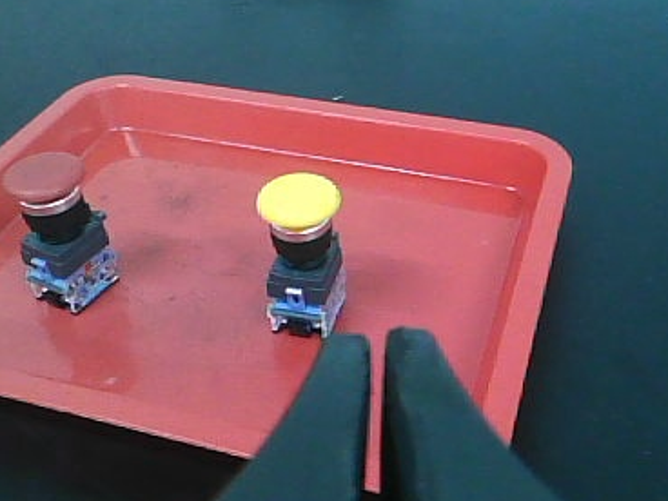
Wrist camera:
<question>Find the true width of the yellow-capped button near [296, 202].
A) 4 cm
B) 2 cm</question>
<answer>A)</answer>
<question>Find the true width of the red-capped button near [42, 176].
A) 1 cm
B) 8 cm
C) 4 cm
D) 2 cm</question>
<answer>C)</answer>
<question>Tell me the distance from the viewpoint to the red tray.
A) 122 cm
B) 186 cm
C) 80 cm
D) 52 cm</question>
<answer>D)</answer>
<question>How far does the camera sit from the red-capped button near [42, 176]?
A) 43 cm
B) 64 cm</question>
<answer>A)</answer>
